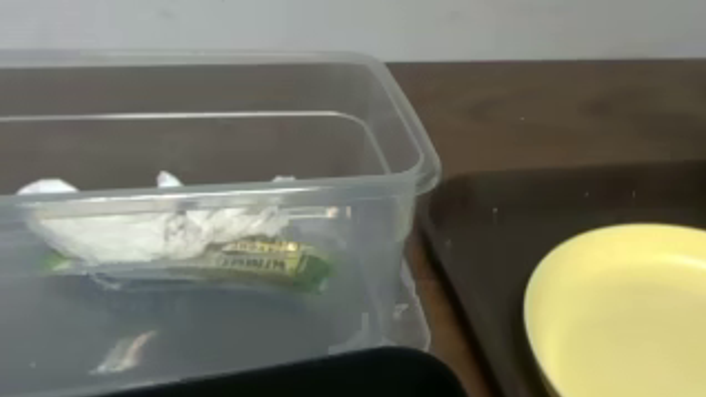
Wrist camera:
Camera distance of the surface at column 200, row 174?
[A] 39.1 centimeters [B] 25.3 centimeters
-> A
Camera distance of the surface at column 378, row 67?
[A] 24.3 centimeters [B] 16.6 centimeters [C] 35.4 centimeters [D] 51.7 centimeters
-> C
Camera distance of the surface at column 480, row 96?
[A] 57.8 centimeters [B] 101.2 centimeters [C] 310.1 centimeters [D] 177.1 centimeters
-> A
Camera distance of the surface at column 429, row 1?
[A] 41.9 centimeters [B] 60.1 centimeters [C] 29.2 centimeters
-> B
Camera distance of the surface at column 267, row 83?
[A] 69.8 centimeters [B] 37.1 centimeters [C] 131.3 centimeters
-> B
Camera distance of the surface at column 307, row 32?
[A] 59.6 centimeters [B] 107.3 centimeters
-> A
